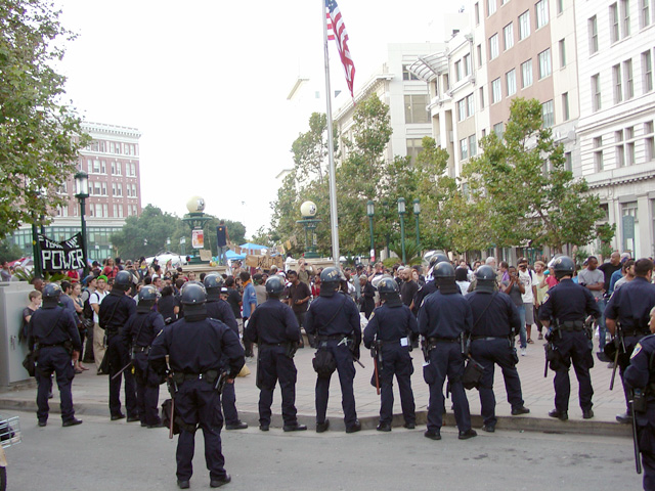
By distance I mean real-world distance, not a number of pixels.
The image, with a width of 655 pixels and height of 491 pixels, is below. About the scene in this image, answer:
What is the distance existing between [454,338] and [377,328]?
1.00 m

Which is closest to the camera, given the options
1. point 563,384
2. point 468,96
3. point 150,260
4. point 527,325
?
point 563,384

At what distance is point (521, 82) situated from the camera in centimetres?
4400

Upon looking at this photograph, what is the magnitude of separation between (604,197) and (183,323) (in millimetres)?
32268

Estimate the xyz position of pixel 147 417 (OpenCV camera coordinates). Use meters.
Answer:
(-2.44, 2.35, 9.68)

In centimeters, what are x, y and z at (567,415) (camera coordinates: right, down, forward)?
(277, 197, 823)

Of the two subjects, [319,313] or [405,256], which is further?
[405,256]

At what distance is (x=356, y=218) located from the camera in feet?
131

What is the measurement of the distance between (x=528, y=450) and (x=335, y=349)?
2538 mm

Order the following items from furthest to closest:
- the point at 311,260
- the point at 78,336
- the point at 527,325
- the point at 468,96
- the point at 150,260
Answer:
the point at 468,96, the point at 150,260, the point at 311,260, the point at 527,325, the point at 78,336

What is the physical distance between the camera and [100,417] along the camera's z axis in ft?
35.4

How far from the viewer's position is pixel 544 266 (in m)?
18.1

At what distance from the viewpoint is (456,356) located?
8.12 m

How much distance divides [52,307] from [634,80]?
98.8ft

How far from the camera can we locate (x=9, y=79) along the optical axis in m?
14.4

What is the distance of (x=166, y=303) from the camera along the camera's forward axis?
11.8 metres

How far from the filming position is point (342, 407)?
9.56m

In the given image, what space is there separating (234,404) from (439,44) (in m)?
69.1

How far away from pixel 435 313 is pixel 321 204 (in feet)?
109

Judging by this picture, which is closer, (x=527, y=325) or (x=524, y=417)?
(x=524, y=417)

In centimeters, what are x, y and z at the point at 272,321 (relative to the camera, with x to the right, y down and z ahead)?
(-68, 95, 890)

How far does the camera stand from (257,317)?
29.5 feet

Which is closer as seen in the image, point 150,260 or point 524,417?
point 524,417
